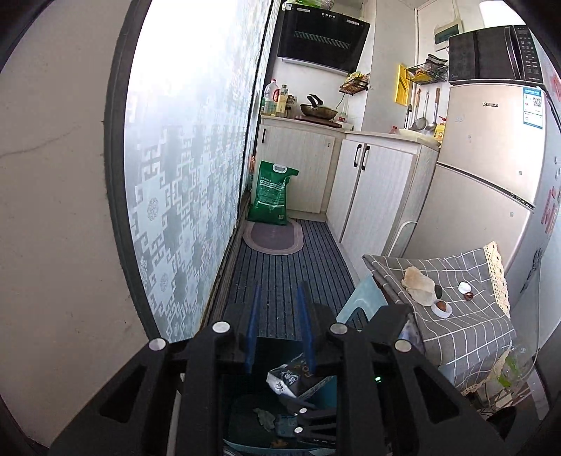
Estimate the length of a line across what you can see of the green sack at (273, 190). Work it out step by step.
Physical span ≈ 41.2 cm
Opposite edges: (266, 222), (280, 165)
Span in the image = √((280 - 266)² + (222 - 165)²) = 59 px
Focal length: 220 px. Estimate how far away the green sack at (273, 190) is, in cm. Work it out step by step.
Depth = focal length · physical span / span in the image = 220 · 41.2 / 59 = 153.6 cm
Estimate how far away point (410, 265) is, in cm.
35.0
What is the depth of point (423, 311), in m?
0.249
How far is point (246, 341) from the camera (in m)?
0.076
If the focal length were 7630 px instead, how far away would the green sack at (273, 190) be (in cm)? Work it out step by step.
Depth = focal length · physical span / span in the image = 7630 · 41.2 / 59 = 5328.1 cm
